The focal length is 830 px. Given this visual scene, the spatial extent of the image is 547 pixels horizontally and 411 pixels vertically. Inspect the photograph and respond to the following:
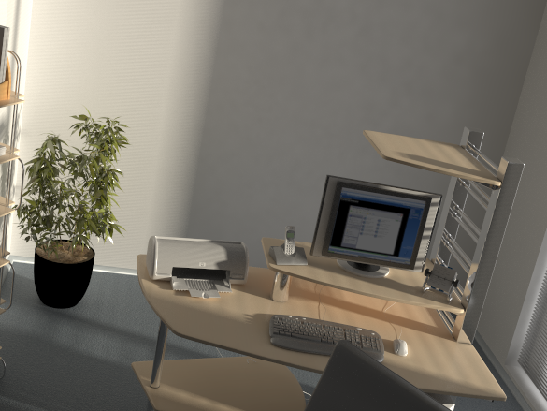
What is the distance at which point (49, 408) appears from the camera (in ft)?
12.7

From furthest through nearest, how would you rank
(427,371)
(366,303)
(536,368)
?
(536,368) > (366,303) > (427,371)

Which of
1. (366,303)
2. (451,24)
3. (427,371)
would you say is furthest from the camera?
(451,24)

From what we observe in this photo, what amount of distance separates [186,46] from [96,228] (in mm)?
1201

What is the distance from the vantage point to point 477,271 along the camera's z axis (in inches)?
137

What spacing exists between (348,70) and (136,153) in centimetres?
138

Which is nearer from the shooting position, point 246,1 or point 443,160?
point 443,160

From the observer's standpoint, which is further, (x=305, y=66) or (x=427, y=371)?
(x=305, y=66)

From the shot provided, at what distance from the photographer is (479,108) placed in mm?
5214

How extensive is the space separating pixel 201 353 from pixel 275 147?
4.50 ft

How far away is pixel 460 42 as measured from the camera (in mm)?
5052

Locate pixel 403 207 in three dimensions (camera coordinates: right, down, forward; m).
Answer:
(0.57, 0.01, 3.61)

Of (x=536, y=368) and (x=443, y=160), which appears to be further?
(x=536, y=368)

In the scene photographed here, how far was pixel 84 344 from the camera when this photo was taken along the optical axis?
14.6ft

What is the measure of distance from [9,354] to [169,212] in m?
1.40

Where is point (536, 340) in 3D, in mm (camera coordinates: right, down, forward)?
(1522, 780, 4761)

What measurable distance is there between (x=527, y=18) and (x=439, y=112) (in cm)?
78

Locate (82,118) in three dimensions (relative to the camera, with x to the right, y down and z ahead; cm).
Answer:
(-106, -49, 466)

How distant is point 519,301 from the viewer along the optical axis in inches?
192

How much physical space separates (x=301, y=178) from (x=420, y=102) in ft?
2.90

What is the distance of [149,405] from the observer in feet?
12.1

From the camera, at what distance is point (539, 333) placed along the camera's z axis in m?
4.72

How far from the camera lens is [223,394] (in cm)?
371
